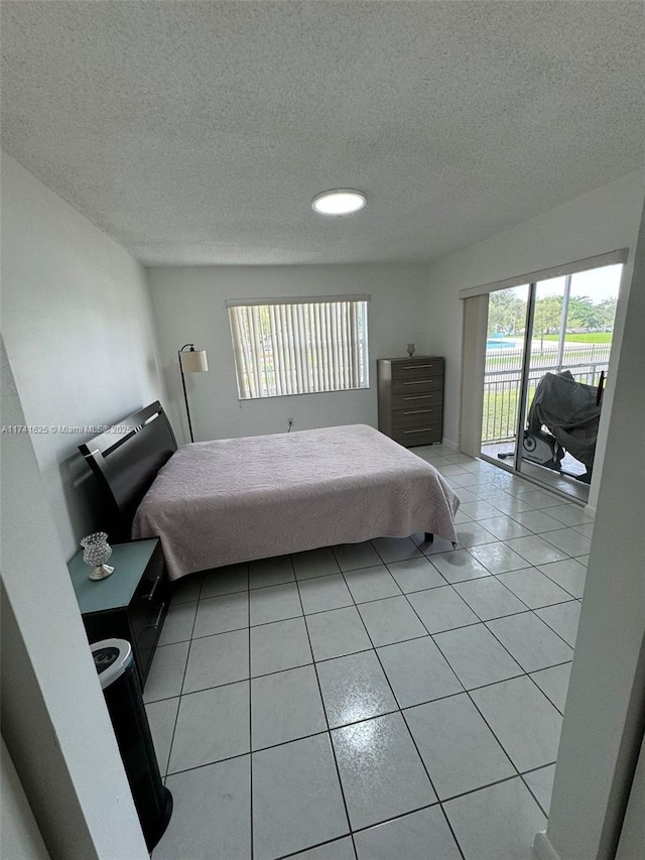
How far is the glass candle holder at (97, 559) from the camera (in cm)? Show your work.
Edge pixels: (91, 534), (105, 579)
Physical size ~ 22.0 cm
Apparent size = sqrt((105 - 91)**2 + (579 - 534)**2) = 47 px
Focal length ~ 350 px
Depth = focal length * physical size / apparent size = 350 * 22.0 / 47 = 163.8 cm
